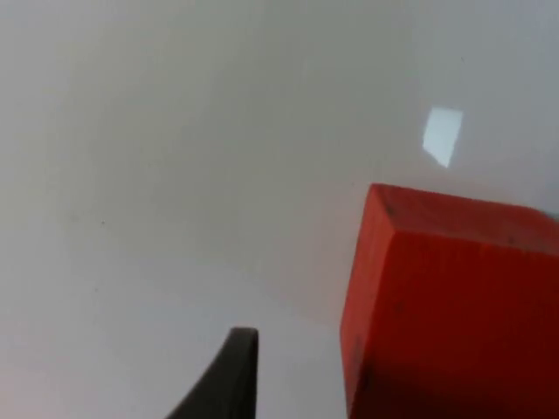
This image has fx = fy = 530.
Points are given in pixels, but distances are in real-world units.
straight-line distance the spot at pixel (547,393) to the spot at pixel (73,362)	0.149 m.
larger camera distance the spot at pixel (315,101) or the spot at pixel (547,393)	The spot at pixel (315,101).
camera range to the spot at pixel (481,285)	0.109 m.
